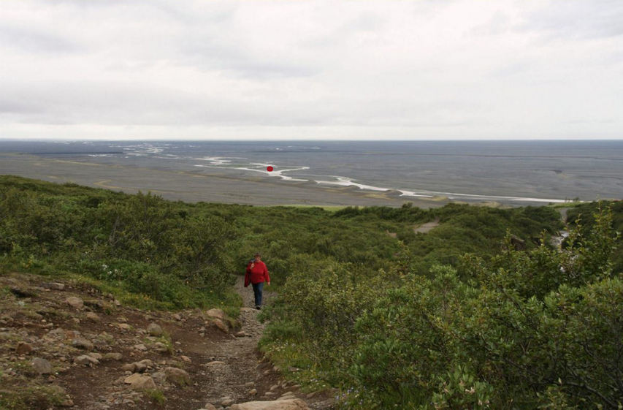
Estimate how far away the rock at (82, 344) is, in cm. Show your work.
Endpoints: (71, 342), (93, 346)
Real size: about 38.5 cm
Size in the image = sqrt((93 - 71)^2 + (346 - 342)^2) = 22 px
Focal length: about 400 px
Depth = focal length * real size / size in the image = 400 * 38.5 / 22 = 700.0 cm
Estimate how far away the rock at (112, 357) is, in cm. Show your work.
Endpoints: (102, 356), (123, 356)
Real size: about 36.1 cm
Size in the image = 123 - 102 = 21 px
Depth = focal length * real size / size in the image = 400 * 36.1 / 21 = 687.6 cm
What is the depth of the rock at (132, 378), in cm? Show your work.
Endpoints: (124, 383), (141, 375)
Real size: about 29.5 cm
Size in the image = sqrt((141 - 124)^2 + (383 - 375)^2) = 19 px
Depth = focal length * real size / size in the image = 400 * 29.5 / 19 = 621.1 cm
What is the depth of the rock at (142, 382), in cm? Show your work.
Endpoints: (129, 385), (155, 387)
Real size: about 39.9 cm
Size in the image = sqrt((155 - 129)^2 + (387 - 385)^2) = 26 px
Depth = focal length * real size / size in the image = 400 * 39.9 / 26 = 613.8 cm
